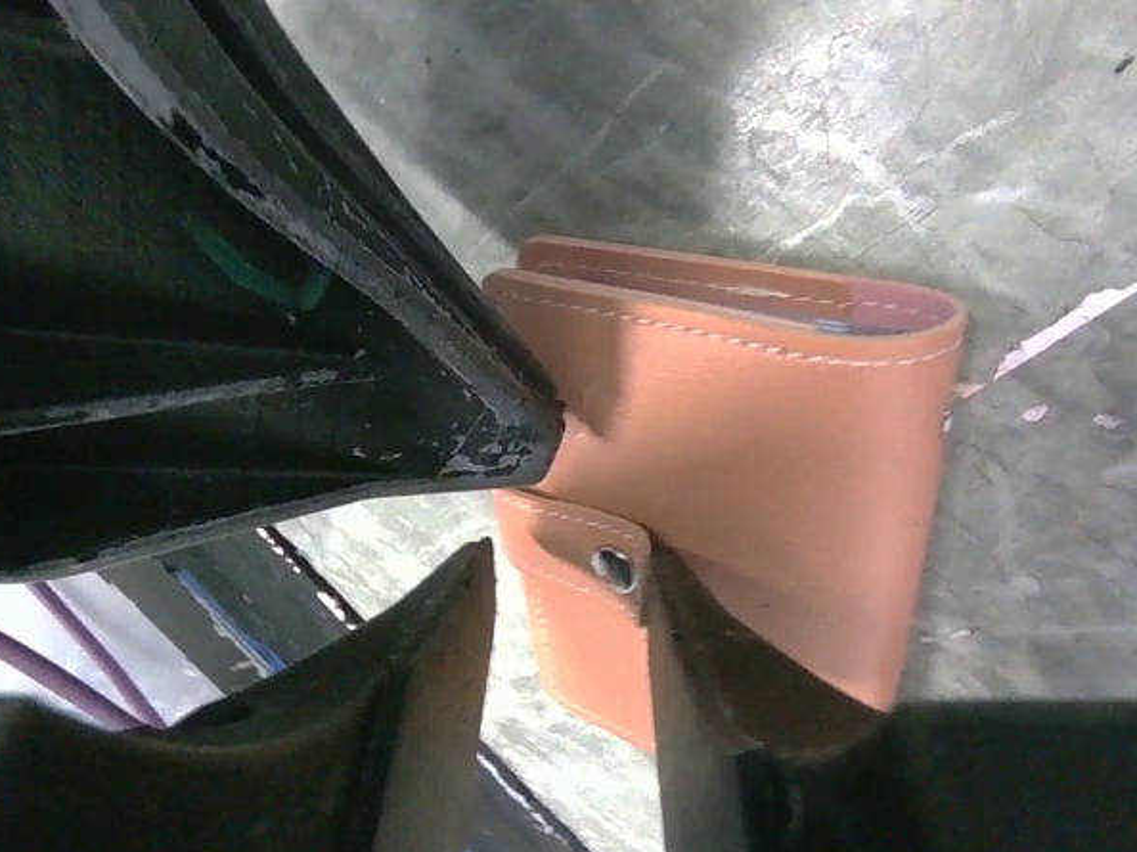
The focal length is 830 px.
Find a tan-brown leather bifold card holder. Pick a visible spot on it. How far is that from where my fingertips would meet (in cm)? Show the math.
Where the fingertips would meet: at (568, 560), depth ≈ 14.9 cm
Tan-brown leather bifold card holder: at (757, 378), depth ≈ 11.9 cm
Forward = object depth − fingertip depth = 11.9 − 14.9 = -3.0 cm
Right of the fingertips ≈ 2.8 cm
Down from the fingertips ≈ -3.0 cm
Total distance = √(forward² + right² + down²) = √((-3.0)² + 2.8² + (-3.0)²) = 5.1 cm
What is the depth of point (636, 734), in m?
0.177
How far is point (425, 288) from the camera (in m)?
0.099
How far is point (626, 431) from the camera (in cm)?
13.8
